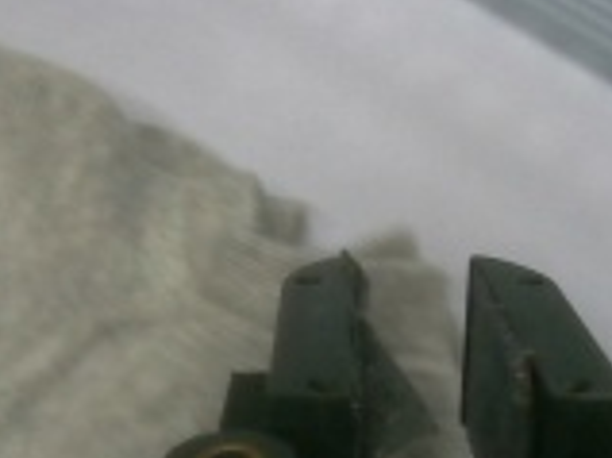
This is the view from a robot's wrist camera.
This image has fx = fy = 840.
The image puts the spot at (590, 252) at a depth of 17 centimeters.
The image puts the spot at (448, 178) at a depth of 18 centimeters.
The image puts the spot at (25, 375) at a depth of 15 centimeters.
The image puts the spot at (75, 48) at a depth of 19 centimeters.
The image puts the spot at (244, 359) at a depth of 15 centimeters.
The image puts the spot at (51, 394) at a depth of 15 centimeters.
